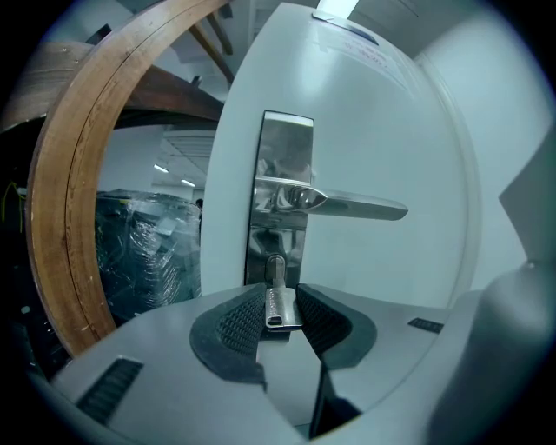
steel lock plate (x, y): 281,174
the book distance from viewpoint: not in view
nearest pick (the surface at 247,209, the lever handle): the lever handle
